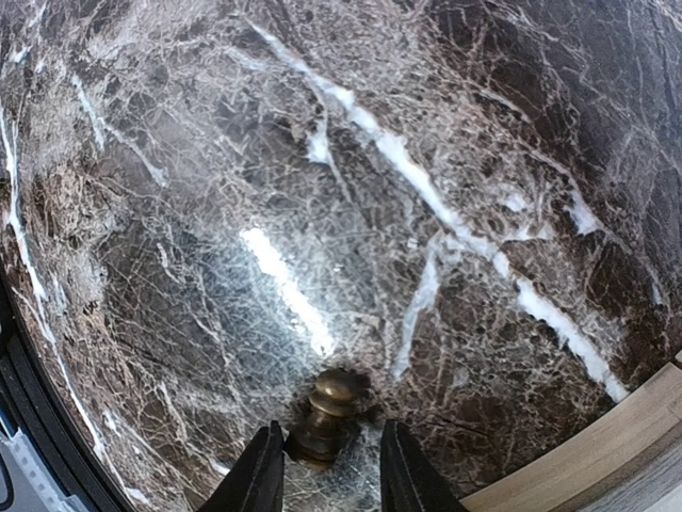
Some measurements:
The small dark brown turned pawn is located 5 millimeters from the end effector's fingertips.
